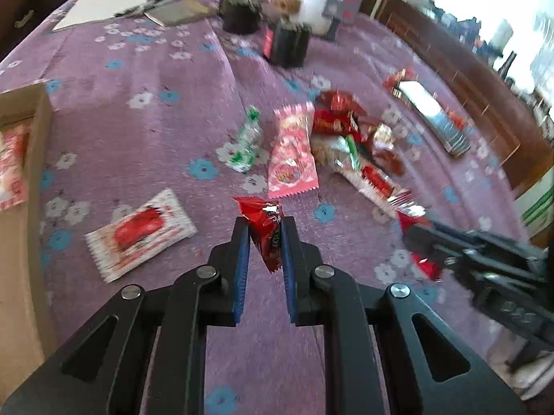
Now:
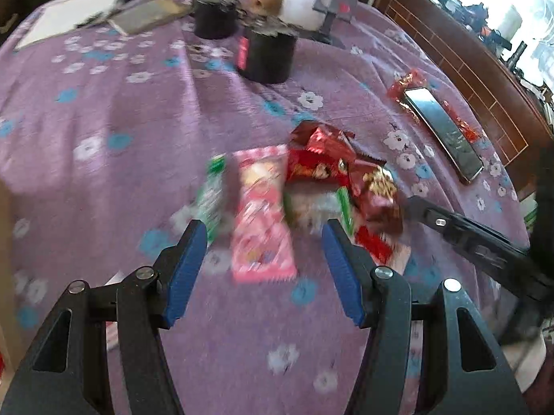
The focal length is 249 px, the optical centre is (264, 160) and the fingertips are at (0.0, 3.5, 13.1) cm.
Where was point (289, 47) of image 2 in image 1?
[305, 42]
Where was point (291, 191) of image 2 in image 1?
[313, 136]
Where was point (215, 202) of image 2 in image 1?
[254, 137]
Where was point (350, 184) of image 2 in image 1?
[359, 132]
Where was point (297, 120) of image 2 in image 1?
[312, 94]
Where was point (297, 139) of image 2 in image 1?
[322, 99]
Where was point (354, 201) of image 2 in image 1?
[361, 145]
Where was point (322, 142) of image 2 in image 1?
[341, 103]
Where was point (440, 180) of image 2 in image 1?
[430, 150]
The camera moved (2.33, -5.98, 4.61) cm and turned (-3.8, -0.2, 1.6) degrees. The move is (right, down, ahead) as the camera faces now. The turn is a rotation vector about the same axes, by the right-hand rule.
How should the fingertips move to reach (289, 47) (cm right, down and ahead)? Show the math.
In image 1: (305, 42)
Lens distortion: too large to triangulate
Depth ≈ 23.0 cm
Right of the camera ≈ 2.5 cm
Down from the camera ≈ -11.3 cm
Offset = (right, down, depth) − fingertips = (2.5, -11.3, 23.0) − (0.0, 3.5, 13.1) = (2.5, -14.8, 9.9) cm
If I closed now, would that point be between the fingertips? no
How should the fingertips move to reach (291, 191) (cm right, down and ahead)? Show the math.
In image 1: (313, 136)
Lens distortion: small
With the camera's turn undone = (313, 136) rotated by (3.8, 0.2, -1.6) degrees = (313, 118)
Shift in y = 118 − 191 = -73 px
Pixels from centre = 118 − 160 = -42 px
Depth = (focal length × move down − pixels from centre × move ahead) / shift = (249 × (-5.98) − (-42) × 4.61) / (-73) = (-1489.02 − (-193.62)) / (-73) = -1295.4 / (-73) = 17.7 cm
Right of the camera = (x − centre x) × depth / focal length = (291 − 264) × 17.7 / 249 = 1.9 cm
Down from the camera = (y − centre y) × depth / focal length = (191 − 160) × 17.7 / 249 = 2.2 cm
Offset = (right, down, depth) − fingertips = (1.9, 2.2, 17.7) − (0.0, 3.5, 13.1) = (1.9, -1.3, 4.6) cm
If I closed now, would that point be between the fingertips? no
